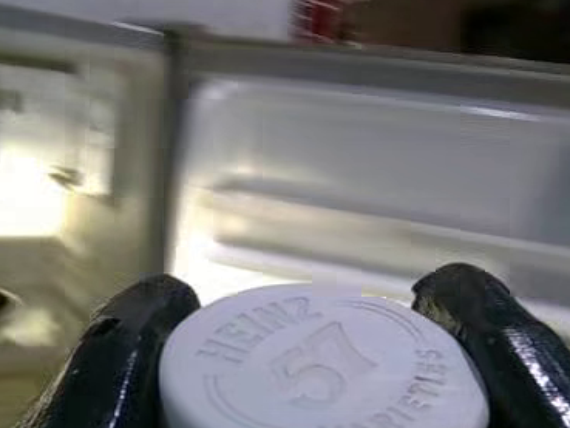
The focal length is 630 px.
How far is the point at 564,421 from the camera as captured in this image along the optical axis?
61 millimetres

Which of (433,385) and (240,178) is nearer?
(433,385)

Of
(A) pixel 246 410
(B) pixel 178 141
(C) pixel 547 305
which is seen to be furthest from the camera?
(B) pixel 178 141

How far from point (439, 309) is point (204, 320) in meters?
0.031

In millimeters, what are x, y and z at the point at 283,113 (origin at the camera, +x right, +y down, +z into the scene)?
(-2, -84, 538)

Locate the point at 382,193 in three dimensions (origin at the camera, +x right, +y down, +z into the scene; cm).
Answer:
(7.8, -1.6, 51.3)

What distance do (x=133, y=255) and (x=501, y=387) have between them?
2.171 ft

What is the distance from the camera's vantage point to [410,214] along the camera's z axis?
19.89 inches

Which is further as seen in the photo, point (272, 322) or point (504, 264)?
point (504, 264)

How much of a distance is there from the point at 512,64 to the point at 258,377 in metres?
0.473

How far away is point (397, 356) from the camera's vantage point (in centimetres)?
7.1

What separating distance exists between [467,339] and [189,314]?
0.115 ft

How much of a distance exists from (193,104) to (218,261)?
0.143 metres

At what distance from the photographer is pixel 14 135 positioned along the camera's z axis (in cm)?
60.6

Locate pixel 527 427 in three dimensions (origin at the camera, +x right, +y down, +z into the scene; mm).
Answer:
(24, 22, 62)

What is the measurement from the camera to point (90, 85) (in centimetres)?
63.1

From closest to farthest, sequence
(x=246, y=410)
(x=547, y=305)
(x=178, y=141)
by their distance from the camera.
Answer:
(x=246, y=410) < (x=547, y=305) < (x=178, y=141)

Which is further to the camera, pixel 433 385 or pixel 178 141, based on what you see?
pixel 178 141

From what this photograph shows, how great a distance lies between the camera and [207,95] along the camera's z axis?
0.555 m

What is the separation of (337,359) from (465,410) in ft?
0.048

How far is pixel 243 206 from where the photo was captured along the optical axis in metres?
0.548

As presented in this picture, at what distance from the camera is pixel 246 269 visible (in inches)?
21.79

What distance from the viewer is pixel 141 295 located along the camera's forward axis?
0.267ft
